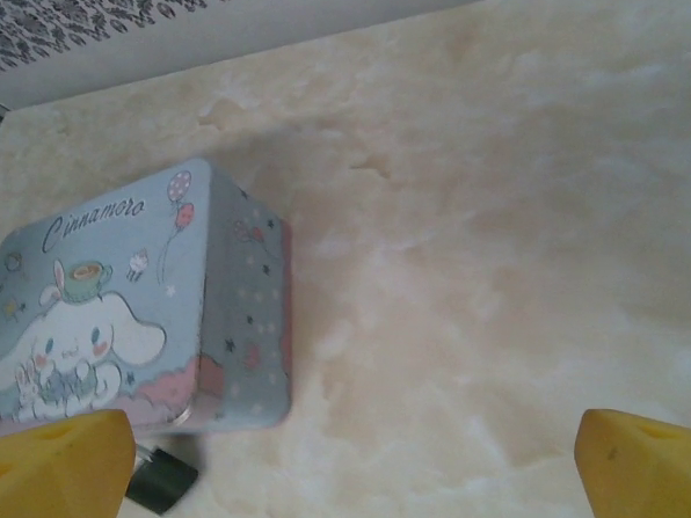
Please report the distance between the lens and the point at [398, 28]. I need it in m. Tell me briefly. 0.304 m or so.
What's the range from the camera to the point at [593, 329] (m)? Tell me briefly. 0.192 m or so.
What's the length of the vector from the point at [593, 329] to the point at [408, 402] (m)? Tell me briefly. About 0.088 m apart.
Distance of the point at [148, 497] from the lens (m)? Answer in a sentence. It's about 0.241 m away.
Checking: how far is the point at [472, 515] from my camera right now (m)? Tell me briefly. Roughly 0.188 m.
